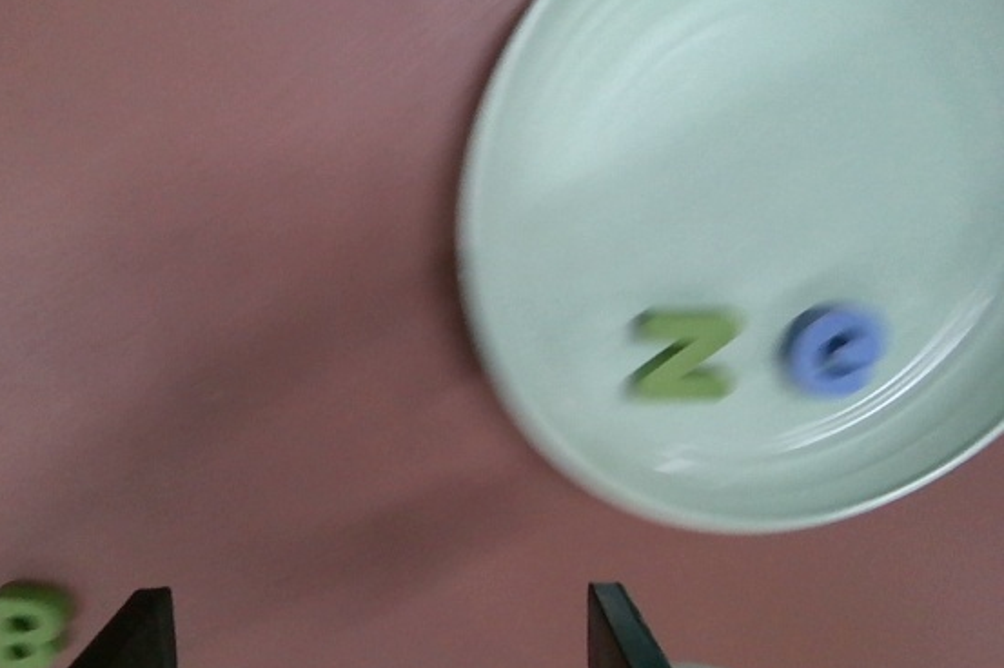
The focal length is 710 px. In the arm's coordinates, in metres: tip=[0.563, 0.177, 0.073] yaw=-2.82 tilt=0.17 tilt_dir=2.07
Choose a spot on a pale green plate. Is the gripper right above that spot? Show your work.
Pale green plate: pixel (698, 122)
Where the gripper would land: (385, 454)
Error right in the picture: about 0.096 m
Error up in the picture: about 0.106 m
Picture right, in the arm's axes = (cos(yaw), sin(yaw)) = (cos(-2.82), sin(-2.82)) = (-0.949, -0.316)
Picture up, in the arm's axes = (-sin(yaw), cos(yaw)) = (0.316, -0.949)
Move = error right * picture right + error up * picture up = 0.096 * (-0.949, -0.316) + 0.106 * (0.316, -0.949) = (-0.058, -0.131) m
Goal = tip + move = (0.563, 0.177) + (-0.058, -0.131) = (0.505, 0.046) m
Length of the move = sqrt((-0.058)^2 + (-0.131)^2) = 0.143 m
Lined up (within 0.02 m)? 0.143 >= 0.02, so no
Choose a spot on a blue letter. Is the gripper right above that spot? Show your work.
Blue letter: pixel (836, 347)
Where the gripper would land: (385, 454)
Error right in the picture: about 0.149 m
Error up in the picture: about 0.035 m
Picture right, in the arm's axes = (cos(yaw), sin(yaw)) = (cos(-2.82), sin(-2.82)) = (-0.949, -0.316)
Picture up, in the arm's axes = (-sin(yaw), cos(yaw)) = (0.316, -0.949)
Move = error right * picture right + error up * picture up = 0.149 * (-0.949, -0.316) + 0.035 * (0.316, -0.949) = (-0.130, -0.080) m
Goal = tip + move = (0.563, 0.177) + (-0.130, -0.080) = (0.433, 0.097) m
Length of the move = sqrt((-0.130)^2 + (-0.080)^2) = 0.153 m
Lined up (within 0.02 m)? 0.153 >= 0.02, so no
